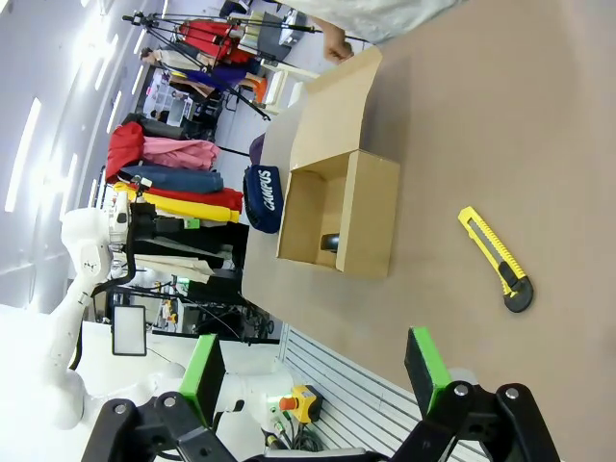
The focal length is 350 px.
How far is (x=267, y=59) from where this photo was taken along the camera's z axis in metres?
2.610

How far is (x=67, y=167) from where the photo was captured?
4.134 metres

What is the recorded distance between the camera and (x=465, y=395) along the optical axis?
0.091 meters

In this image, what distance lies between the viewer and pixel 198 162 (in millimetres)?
2078

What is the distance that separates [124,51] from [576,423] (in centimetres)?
696.0

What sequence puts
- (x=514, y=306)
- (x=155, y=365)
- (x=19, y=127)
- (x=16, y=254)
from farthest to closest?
(x=16, y=254), (x=19, y=127), (x=155, y=365), (x=514, y=306)

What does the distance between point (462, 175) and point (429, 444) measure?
0.406 m

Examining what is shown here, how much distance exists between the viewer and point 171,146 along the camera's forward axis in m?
2.007

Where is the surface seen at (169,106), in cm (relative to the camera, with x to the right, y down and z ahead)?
(-275.0, -261.4, 618.1)

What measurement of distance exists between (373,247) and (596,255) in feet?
1.033

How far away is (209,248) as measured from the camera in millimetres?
2010

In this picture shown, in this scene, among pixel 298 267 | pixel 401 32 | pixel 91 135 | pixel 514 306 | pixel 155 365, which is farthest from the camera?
pixel 91 135

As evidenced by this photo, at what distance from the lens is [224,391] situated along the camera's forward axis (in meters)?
0.913

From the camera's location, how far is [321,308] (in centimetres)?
67.8

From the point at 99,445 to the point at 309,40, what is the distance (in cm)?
381.3

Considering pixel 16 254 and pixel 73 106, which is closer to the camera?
pixel 16 254

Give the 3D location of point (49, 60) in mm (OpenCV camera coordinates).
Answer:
(-2521, -1733, 2373)

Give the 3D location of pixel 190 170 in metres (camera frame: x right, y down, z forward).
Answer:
(-0.725, -0.413, 2.017)

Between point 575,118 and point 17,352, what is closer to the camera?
point 575,118

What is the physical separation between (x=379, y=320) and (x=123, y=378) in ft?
3.317

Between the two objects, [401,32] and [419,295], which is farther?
[401,32]

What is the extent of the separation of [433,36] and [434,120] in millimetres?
164

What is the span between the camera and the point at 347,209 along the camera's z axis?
1.614ft
